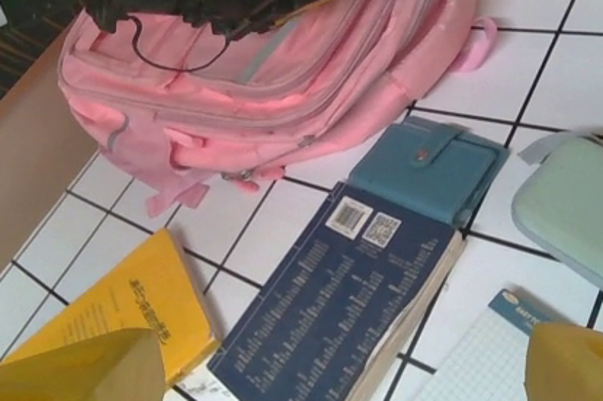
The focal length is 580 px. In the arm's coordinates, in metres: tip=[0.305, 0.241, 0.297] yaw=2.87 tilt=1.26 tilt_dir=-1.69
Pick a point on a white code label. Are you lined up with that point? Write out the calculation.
White code label: at (350, 217)
Where the gripper would land if it went straight down: below the picture
Offset right in the picture: about -0.116 m
Offset up in the picture: about 0.240 m
Picture right, in the arm's axes = (cos(yaw), sin(yaw)) = (cos(2.87), sin(2.87)) = (-0.963, 0.268)
Picture up, in the arm's axes = (-sin(yaw), cos(yaw)) = (-0.268, -0.963)
Move = offset right * picture right + offset up * picture up = -0.116 * (-0.963, 0.268) + 0.240 * (-0.268, -0.963) = (0.047, -0.262) m
Goal = tip + move = (0.305, 0.241) + (0.047, -0.262) = (0.352, -0.021) m
Length of the move = sqrt(0.047^2 + (-0.262)^2) = 0.266 m
Lined up (within 0.02 m)? 0.266 >= 0.02, so no
